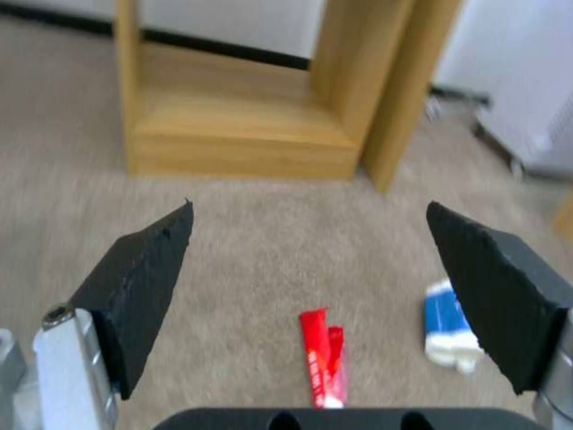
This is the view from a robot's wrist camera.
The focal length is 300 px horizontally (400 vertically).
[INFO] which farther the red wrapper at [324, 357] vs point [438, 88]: Point [438, 88].
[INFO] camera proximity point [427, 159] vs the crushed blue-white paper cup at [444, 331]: The crushed blue-white paper cup at [444, 331].
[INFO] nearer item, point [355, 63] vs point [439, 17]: Point [439, 17].
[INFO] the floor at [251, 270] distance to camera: 0.57 m.
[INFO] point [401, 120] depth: 0.74 m.
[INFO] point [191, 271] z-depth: 0.54 m.
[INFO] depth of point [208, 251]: 0.57 m.
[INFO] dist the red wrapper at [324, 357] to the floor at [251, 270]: 0.19 m.
